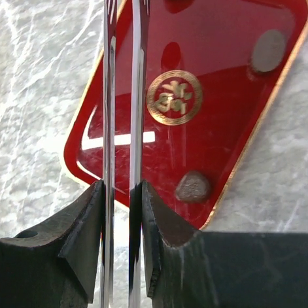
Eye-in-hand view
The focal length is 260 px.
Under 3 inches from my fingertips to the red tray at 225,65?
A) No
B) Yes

A

